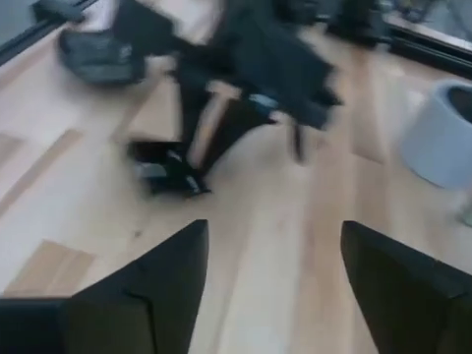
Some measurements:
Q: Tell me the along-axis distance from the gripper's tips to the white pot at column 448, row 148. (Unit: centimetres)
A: Approximately 21.2 centimetres
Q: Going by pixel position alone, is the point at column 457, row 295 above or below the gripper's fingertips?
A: Below
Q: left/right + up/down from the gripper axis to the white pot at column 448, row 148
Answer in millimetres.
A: Right 191 millimetres, down 26 millimetres
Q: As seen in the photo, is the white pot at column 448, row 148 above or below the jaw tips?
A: Above
